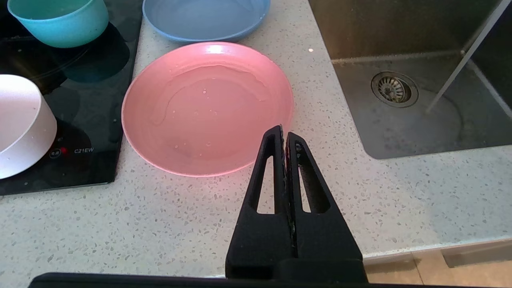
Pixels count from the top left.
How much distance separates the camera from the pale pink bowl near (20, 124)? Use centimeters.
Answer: 31.0 centimeters
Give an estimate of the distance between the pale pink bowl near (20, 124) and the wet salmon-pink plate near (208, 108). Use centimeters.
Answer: 22.6 centimeters
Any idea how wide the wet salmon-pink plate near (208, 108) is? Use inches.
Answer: 7.6 inches
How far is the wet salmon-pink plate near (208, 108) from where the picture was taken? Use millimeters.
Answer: 332 millimeters
